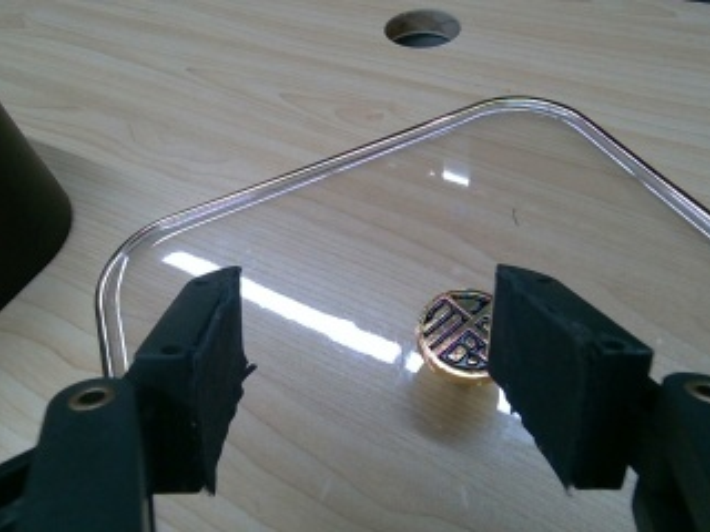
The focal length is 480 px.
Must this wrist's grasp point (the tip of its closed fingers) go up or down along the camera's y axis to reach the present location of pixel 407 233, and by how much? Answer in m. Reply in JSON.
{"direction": "up", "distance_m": 0.021}

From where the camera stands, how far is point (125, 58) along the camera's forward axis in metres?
0.325

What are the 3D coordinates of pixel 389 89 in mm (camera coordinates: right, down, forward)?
(20, -103, 284)

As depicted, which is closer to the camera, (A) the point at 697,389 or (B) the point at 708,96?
(A) the point at 697,389

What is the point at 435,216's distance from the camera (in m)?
0.224

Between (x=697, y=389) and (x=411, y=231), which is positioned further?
(x=411, y=231)

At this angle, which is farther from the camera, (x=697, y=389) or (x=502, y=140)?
(x=502, y=140)

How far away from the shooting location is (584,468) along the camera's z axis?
0.240 ft

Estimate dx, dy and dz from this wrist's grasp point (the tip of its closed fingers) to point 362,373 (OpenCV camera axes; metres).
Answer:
(0.001, 0.034, 0.067)

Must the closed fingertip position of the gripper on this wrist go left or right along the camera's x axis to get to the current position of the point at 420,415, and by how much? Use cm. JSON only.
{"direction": "right", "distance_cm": 2.1}

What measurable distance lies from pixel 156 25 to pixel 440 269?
0.974 ft

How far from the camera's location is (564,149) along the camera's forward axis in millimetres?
245

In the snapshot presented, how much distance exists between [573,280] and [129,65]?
0.306m

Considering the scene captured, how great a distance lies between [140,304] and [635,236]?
0.700 feet

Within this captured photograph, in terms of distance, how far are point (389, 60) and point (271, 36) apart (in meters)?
0.089

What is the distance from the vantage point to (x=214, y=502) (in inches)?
6.11

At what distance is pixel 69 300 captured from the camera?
20.6 cm

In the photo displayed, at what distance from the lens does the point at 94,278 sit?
21.3 cm

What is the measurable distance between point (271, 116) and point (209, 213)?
0.078m

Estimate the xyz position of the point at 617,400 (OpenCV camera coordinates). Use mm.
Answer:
(37, 19, 69)

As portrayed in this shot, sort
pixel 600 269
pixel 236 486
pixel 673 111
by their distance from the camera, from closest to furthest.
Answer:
1. pixel 236 486
2. pixel 600 269
3. pixel 673 111

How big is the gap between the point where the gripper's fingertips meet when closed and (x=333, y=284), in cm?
9.2

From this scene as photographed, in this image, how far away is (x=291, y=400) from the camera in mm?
175

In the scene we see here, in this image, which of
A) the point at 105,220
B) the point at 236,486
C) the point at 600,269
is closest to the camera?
the point at 236,486

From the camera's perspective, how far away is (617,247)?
20.8 cm

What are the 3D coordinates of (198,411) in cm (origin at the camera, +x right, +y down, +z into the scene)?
(-2.2, 2.1, 6.8)

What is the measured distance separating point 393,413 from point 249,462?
0.052 metres
